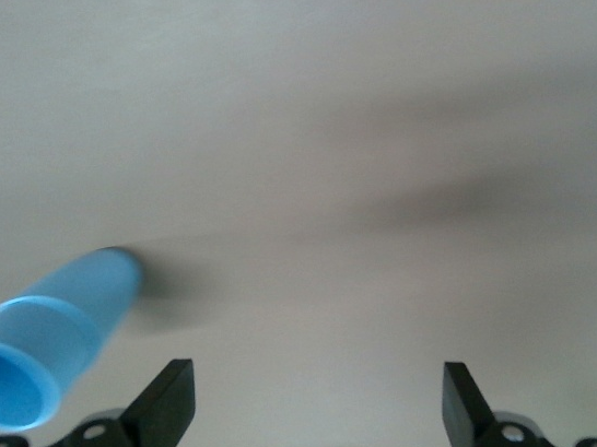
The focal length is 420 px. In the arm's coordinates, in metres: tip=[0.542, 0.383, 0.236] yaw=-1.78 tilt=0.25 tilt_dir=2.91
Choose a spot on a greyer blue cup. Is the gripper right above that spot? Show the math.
Greyer blue cup: pixel (55, 328)
Going straight down, the gripper lands at: (336, 191)
Gap right in the image ~ -0.200 m
Gap up in the image ~ -0.065 m
Image right, in the arm's axes = (cos(yaw), sin(yaw)) = (cos(-1.78), sin(-1.78)) = (-0.208, -0.978)
Image up, in the arm's axes = (-sin(yaw), cos(yaw)) = (0.978, -0.208)
Move = gap right * image right + gap up * image up = -0.200 * (-0.208, -0.978) + (-0.065) * (0.978, -0.208) = (-0.022, 0.209) m
Goal = tip + move = (0.542, 0.383) + (-0.022, 0.209) = (0.520, 0.592) m
Length of the move = sqrt((-0.022)**2 + 0.209**2) = 0.210 m
Lined up (within 0.02 m)? 0.210 >= 0.02, so no
